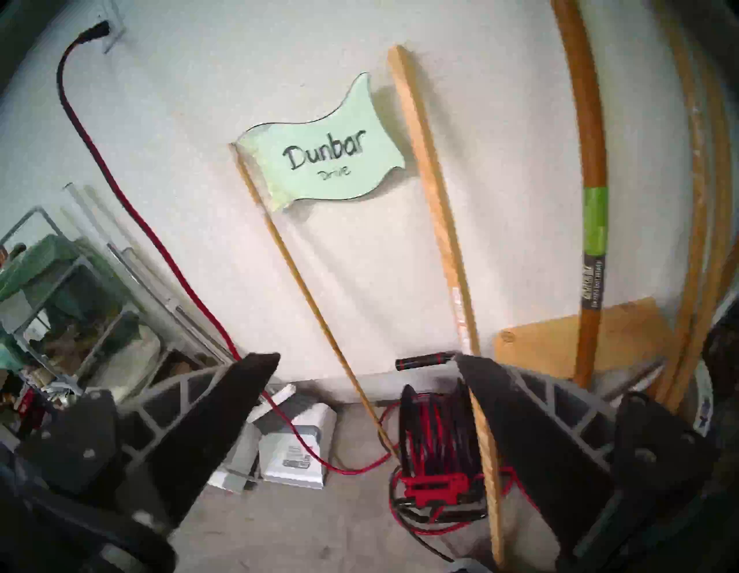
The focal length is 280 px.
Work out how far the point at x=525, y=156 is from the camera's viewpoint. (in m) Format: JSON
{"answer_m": 0.379}

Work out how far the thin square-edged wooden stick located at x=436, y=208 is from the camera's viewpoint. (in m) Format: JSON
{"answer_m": 0.356}

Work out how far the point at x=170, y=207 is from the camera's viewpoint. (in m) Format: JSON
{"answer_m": 0.525}

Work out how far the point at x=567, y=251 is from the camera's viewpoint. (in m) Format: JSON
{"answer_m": 0.474}

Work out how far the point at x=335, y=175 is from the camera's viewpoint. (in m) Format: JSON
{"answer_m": 0.427}

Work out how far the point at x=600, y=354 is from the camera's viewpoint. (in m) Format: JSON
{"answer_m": 0.505}

